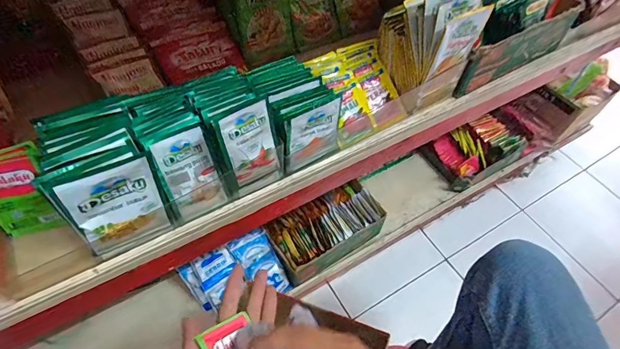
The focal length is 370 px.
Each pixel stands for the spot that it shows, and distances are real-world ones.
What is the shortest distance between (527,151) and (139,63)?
3.295 feet

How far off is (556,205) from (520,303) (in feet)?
3.335

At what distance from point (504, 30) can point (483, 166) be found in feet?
1.609

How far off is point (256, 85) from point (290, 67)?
0.050m

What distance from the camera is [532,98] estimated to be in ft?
3.322

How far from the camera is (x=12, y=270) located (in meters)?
0.377

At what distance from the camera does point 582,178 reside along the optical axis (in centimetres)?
114.0

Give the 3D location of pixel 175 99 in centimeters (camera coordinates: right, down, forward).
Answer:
(-14.8, -8.2, 40.4)

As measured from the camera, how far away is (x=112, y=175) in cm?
33.0

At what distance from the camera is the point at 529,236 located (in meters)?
1.015

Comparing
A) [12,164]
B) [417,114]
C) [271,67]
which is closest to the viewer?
[12,164]

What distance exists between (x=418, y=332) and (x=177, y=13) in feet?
3.093

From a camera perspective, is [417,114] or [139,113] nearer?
[139,113]

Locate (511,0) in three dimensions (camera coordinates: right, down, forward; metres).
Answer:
(0.309, -0.267, 0.567)

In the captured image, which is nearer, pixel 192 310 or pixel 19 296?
pixel 19 296

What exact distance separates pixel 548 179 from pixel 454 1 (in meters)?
0.881

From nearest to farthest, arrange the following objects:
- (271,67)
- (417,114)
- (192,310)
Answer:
1. (271,67)
2. (417,114)
3. (192,310)

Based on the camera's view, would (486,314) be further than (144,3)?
No

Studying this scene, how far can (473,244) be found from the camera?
3.288 feet

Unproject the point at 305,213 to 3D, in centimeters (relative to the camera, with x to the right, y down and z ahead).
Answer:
(-1.1, 8.5, 81.3)

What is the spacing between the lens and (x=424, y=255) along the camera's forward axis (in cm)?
98.3

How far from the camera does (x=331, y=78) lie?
510 mm

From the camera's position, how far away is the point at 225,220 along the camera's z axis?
0.459m
